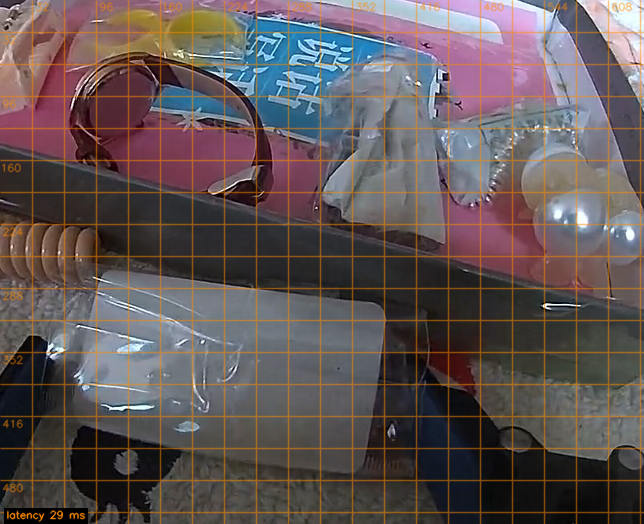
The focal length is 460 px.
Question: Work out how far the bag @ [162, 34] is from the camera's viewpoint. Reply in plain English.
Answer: That's 18 cm.

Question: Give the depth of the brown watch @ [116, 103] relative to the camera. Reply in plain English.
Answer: 14 cm, roughly.

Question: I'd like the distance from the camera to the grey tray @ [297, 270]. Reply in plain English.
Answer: I'd estimate 11 cm.

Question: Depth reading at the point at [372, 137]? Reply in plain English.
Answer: 12 cm.

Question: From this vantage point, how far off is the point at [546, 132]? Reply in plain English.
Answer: Somewhere near 15 cm.

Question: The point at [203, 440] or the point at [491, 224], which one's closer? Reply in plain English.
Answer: The point at [203, 440], by the look of it.

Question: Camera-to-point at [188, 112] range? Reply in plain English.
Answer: About 17 cm from the camera.

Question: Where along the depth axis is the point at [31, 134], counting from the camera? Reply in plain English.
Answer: Roughly 15 cm.

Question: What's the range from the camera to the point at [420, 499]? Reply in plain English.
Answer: Approximately 10 cm.

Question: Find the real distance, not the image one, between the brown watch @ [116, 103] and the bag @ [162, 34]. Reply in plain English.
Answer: Roughly 6 cm.

